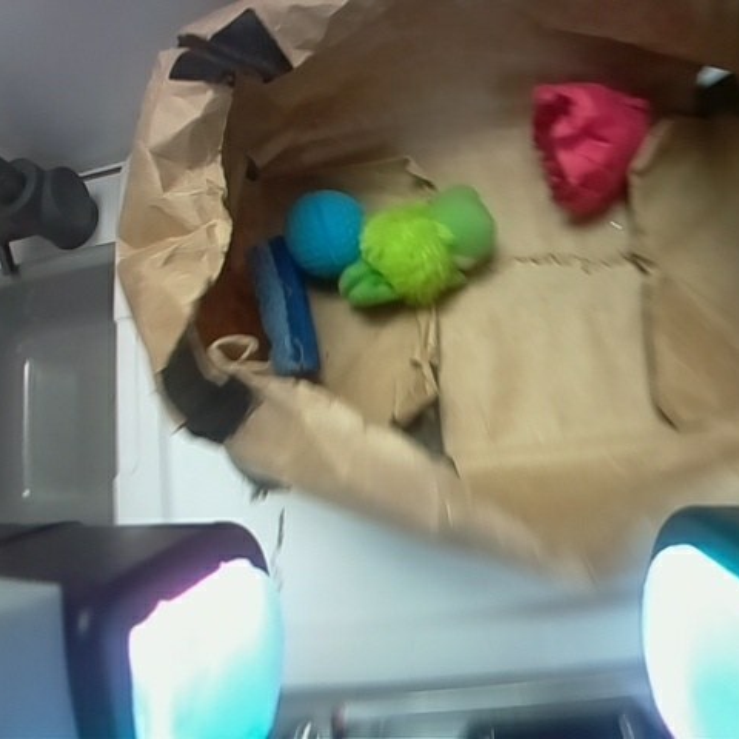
**Question:** Tell me which of the red paper and the low brown paper bag is more distant from the lens.
**Answer:** red paper

**Question:** How much jaw opening does the blue ball require (mm)?
**Answer:** 34

**Question:** Camera-to-fuzzy green plush toy range (mm)?
**Answer:** 222

**Question:** Need depth of the blue ball from the camera. Use mm.
**Answer:** 226

